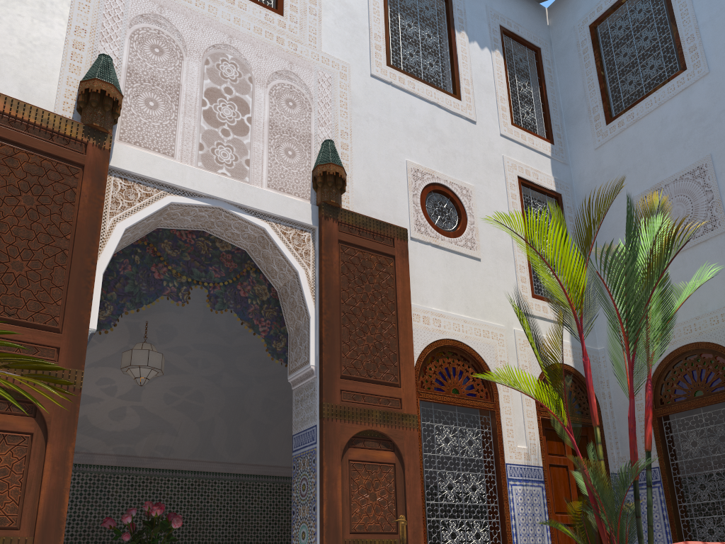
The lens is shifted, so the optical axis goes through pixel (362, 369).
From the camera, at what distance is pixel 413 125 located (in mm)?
4068

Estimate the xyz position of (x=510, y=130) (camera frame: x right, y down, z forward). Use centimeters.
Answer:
(110, -178, 462)

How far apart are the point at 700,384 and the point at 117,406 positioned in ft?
13.5

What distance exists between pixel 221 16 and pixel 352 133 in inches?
37.2

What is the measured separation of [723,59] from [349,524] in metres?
3.75

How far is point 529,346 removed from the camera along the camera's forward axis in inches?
160

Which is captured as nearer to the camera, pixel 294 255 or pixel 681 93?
pixel 294 255

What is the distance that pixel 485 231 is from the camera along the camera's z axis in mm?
4155

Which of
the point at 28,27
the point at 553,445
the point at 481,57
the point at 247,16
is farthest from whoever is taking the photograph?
the point at 481,57

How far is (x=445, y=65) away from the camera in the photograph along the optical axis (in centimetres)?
465

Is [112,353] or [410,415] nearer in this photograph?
[410,415]

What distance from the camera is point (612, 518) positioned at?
9.43 ft

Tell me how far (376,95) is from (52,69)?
6.27 ft

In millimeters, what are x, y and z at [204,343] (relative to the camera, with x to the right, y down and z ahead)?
(-1359, -231, 5348)

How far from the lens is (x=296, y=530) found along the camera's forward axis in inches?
121

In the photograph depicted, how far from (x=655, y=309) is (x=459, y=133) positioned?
184 centimetres

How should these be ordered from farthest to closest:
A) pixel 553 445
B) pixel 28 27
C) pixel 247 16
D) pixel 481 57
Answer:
1. pixel 481 57
2. pixel 553 445
3. pixel 247 16
4. pixel 28 27

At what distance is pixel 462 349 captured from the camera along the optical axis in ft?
12.3

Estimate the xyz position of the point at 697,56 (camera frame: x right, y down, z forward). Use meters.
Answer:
(2.22, -2.08, 4.12)

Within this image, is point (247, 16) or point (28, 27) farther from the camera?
point (247, 16)

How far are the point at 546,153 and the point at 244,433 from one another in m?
3.34

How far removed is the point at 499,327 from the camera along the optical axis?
3.95 m

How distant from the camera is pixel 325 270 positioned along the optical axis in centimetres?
326
